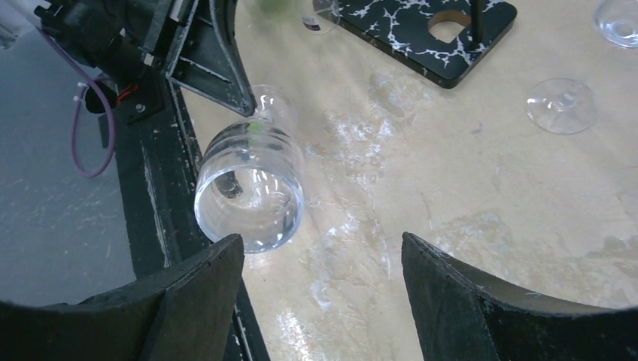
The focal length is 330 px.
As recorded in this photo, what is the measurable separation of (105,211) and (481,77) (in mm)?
550

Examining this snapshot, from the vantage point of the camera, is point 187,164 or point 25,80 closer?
point 187,164

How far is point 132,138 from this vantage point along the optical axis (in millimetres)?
507

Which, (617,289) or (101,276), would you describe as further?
(101,276)

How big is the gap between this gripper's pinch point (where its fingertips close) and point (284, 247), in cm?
25.7

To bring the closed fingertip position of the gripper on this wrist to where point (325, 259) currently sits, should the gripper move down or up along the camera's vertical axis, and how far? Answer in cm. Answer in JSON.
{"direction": "down", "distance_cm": 6.0}

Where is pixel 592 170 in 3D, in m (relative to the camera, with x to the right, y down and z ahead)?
(0.289, -0.016, 0.349)

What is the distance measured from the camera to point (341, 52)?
0.473 m

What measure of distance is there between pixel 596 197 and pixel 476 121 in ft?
0.481

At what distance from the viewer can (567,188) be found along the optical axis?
0.348 metres

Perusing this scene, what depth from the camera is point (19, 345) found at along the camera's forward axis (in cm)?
4.4

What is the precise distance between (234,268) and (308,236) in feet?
0.862

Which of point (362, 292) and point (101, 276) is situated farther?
point (101, 276)

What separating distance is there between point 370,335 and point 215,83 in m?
0.299

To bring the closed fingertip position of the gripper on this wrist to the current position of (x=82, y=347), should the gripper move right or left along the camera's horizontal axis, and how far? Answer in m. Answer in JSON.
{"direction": "left", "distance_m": 0.037}

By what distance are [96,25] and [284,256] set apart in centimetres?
40.3

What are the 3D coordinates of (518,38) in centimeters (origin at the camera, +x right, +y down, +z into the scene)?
(25.1, -18.9, 41.9)

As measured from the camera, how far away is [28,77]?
2.018 feet

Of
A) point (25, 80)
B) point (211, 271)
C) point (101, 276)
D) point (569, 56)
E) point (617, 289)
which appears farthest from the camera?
point (25, 80)

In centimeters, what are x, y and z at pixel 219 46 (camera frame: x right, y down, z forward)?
(-9.8, -12.9, 30.2)

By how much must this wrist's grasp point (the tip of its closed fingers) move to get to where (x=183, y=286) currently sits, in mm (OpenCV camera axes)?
(-35, 1, -63)

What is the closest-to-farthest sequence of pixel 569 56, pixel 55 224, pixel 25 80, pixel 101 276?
1. pixel 569 56
2. pixel 101 276
3. pixel 55 224
4. pixel 25 80

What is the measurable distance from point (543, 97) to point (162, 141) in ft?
1.711

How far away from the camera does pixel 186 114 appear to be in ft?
1.647

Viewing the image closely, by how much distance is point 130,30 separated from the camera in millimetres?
301

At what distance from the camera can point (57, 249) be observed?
0.469 m

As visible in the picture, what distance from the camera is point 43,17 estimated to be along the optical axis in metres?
0.409
